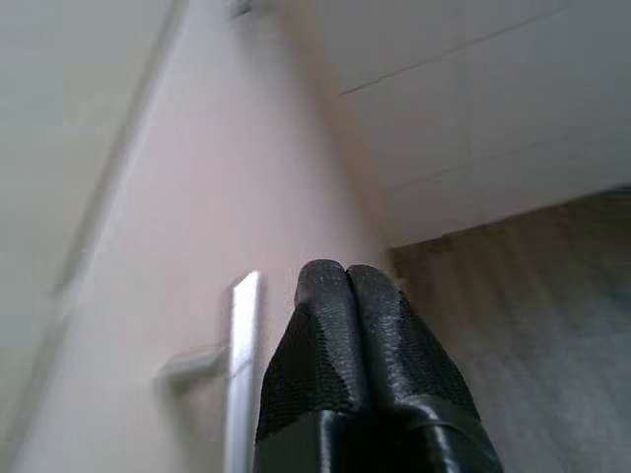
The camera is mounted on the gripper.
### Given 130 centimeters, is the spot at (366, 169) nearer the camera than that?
Yes

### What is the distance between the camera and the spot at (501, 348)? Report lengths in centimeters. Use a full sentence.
Looking through the camera, the spot at (501, 348) is about 76.9 centimeters away.

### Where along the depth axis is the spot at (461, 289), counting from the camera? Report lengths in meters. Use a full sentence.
The spot at (461, 289) appears at a camera distance of 0.855 meters.

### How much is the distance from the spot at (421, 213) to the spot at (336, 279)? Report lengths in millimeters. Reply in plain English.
Straight-line distance, the spot at (421, 213) to the spot at (336, 279): 790 millimeters.

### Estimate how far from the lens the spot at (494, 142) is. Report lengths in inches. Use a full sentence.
The distance between the lens and the spot at (494, 142) is 28.9 inches.

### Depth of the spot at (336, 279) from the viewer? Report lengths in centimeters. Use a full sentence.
The distance from the camera to the spot at (336, 279) is 7.8 centimeters.

